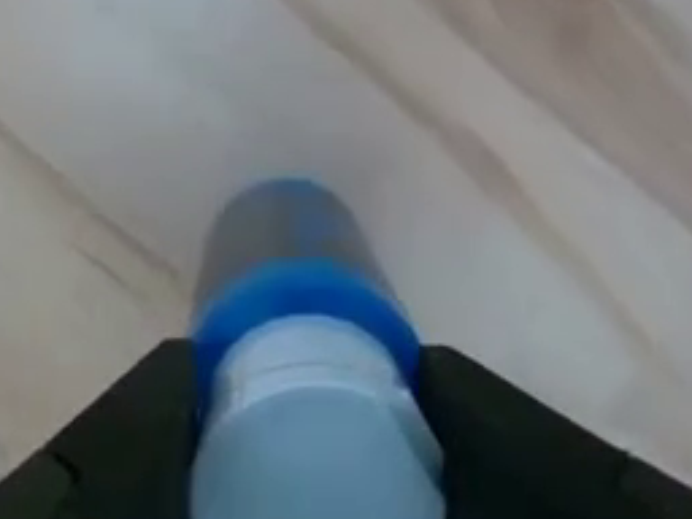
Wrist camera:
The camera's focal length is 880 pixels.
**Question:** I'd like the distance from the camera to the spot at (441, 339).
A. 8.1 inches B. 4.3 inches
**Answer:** A

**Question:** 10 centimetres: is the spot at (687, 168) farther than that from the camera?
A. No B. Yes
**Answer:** B

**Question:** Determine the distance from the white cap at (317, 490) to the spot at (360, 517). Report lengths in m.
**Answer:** 0.005 metres

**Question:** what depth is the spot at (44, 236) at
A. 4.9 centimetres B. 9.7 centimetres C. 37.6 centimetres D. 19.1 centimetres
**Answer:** D

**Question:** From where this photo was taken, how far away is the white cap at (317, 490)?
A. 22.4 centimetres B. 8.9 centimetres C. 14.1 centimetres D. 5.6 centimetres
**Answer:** B

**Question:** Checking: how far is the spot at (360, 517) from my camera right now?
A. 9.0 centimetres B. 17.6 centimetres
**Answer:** A

